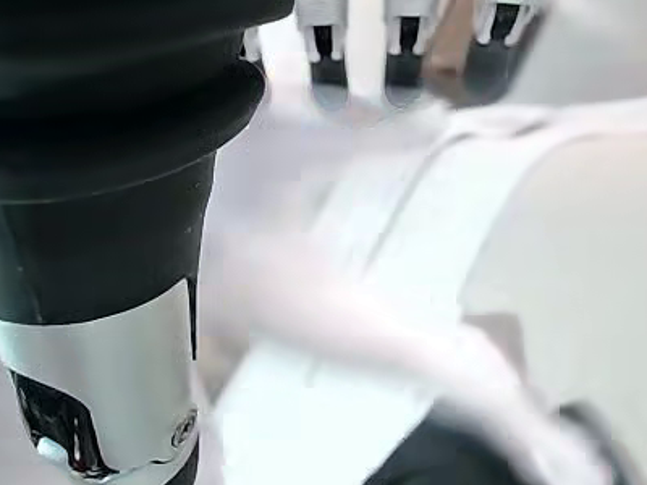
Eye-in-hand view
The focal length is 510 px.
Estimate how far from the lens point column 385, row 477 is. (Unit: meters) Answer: 0.481 meters
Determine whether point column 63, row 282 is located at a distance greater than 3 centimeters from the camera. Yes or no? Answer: yes
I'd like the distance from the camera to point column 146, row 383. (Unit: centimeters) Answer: 10.2 centimeters
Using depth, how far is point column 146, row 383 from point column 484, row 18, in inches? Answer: 5.5 inches
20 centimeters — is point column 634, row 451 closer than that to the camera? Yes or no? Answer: no
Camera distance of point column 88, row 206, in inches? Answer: 2.7 inches
